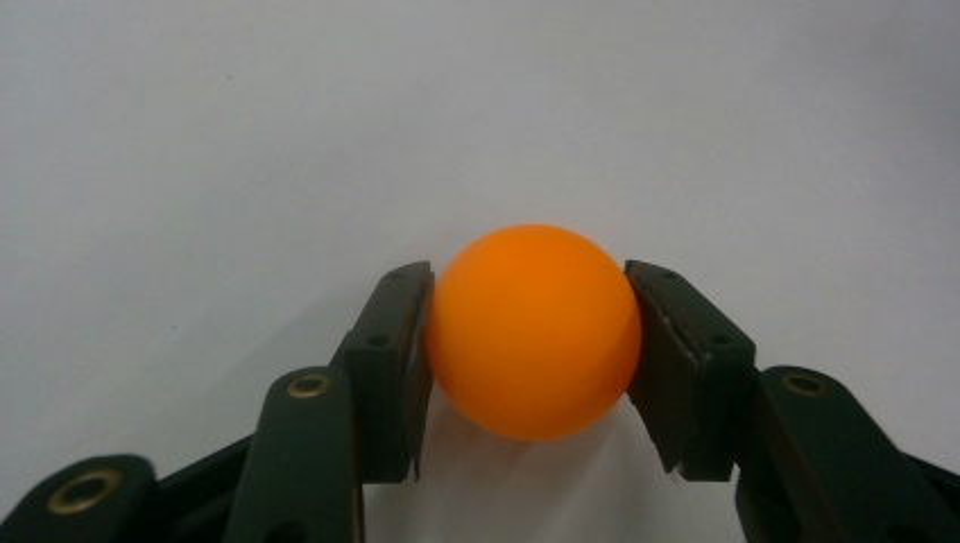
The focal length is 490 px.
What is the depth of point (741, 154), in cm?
16.9
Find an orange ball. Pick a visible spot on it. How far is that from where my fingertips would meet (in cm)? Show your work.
Where the fingertips would meet: pixel (525, 299), depth: about 11.2 cm
Orange ball: pixel (535, 311), depth: about 6.7 cm
Ahead = object depth - fingertip depth = 6.7 - 11.2 = -4.5 cm
Right of the fingertips: about -0.3 cm
Down from the fingertips: about -0.1 cm
Straight-line distance = sqrt(ahead^2 + right^2 + down^2) = sqrt((-4.5)^2 + (-0.3)^2 + (-0.1)^2) = 4.5 cm
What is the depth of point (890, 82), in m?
0.208
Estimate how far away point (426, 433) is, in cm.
10.6
